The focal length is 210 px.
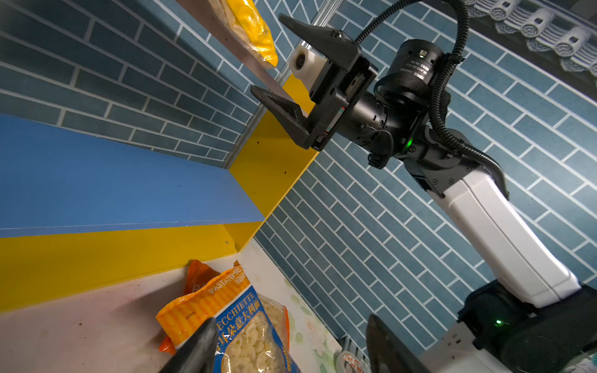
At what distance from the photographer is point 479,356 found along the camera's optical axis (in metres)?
0.236

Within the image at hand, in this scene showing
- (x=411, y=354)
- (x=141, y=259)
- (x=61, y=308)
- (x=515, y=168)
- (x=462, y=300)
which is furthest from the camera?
(x=462, y=300)

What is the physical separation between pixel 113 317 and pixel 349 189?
2.035 ft

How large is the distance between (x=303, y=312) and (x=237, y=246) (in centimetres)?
27.6

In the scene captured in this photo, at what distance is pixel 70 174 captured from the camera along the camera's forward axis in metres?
0.289

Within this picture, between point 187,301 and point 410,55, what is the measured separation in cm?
44.5

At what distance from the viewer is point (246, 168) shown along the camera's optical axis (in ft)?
2.062

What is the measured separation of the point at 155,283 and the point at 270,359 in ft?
0.852

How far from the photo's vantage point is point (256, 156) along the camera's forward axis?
0.612 metres

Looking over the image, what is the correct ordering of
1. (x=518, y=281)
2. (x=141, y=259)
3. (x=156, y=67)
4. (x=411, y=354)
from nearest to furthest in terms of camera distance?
(x=411, y=354), (x=518, y=281), (x=141, y=259), (x=156, y=67)

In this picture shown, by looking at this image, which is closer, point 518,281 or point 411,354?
point 411,354

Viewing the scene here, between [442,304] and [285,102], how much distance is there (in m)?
0.672

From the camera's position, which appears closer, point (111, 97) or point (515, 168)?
point (111, 97)

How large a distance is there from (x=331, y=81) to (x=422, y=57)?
106 millimetres

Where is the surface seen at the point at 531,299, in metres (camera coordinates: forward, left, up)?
(0.215, -0.249, -0.091)

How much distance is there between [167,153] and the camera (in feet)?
2.036

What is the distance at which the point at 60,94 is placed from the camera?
0.375 metres

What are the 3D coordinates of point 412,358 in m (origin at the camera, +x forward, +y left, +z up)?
(0.066, -0.039, -0.046)

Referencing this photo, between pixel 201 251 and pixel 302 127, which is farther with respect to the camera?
pixel 201 251

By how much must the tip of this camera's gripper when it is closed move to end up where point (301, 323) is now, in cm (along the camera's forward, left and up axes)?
(50.9, -3.3, -27.1)

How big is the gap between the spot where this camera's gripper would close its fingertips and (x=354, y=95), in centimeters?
20.0

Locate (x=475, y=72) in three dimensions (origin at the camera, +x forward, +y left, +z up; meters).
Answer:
(0.536, -0.473, 0.314)

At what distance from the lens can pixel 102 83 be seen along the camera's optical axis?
0.405 metres

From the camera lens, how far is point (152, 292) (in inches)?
15.57

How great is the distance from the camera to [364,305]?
67.8cm

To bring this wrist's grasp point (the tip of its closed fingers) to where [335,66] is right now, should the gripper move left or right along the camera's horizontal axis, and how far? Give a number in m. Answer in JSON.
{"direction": "right", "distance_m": 0.048}

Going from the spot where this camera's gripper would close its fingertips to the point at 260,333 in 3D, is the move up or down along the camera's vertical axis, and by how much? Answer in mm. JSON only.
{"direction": "down", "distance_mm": 176}
